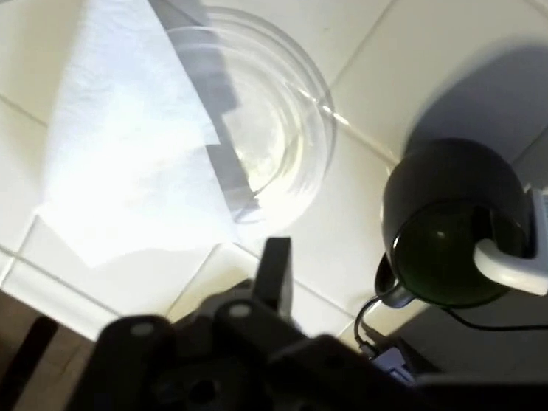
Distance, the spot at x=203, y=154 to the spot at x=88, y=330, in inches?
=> The distance separating the spot at x=203, y=154 and the spot at x=88, y=330 is roughly 10.7 inches.
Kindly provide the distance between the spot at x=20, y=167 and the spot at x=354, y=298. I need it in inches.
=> The actual distance between the spot at x=20, y=167 and the spot at x=354, y=298 is close to 12.8 inches.
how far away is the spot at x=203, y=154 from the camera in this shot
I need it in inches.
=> The distance from the camera to the spot at x=203, y=154 is 17.2 inches.
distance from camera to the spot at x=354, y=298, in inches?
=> The spot at x=354, y=298 is at a depth of 20.0 inches.
